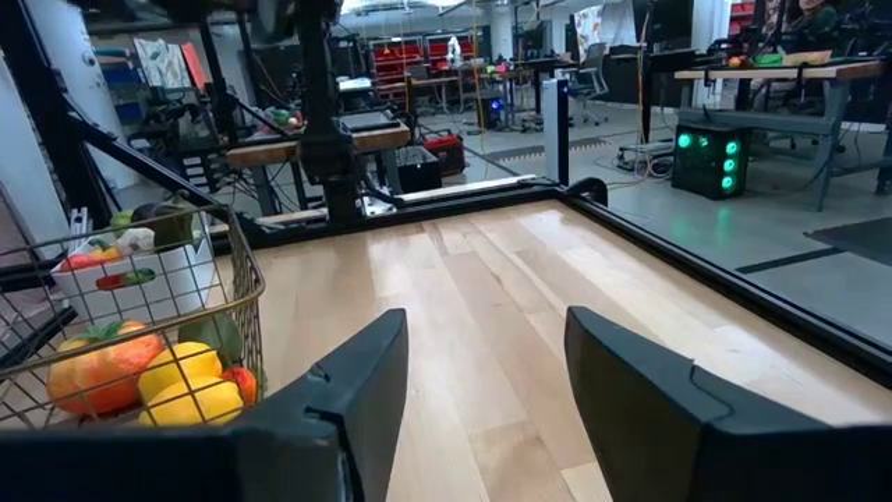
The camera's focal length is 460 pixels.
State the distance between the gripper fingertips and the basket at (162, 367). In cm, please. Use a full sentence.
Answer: The gap from the gripper tips to the basket at (162, 367) is around 32.1cm.
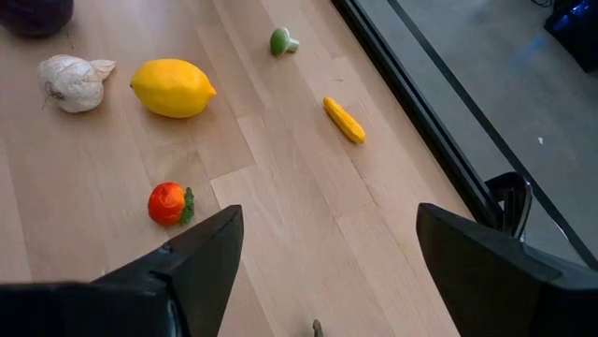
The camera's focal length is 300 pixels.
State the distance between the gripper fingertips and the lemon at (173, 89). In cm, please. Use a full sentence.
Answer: The gap from the gripper tips to the lemon at (173, 89) is around 20.9cm.
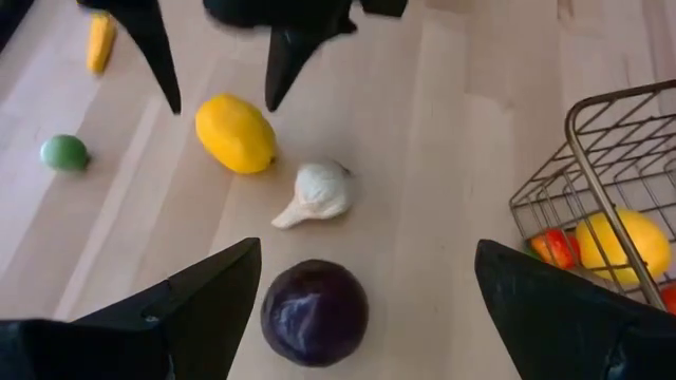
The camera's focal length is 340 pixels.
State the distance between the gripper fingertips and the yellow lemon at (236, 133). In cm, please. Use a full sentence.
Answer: The gap from the gripper tips to the yellow lemon at (236, 133) is around 17.3cm.
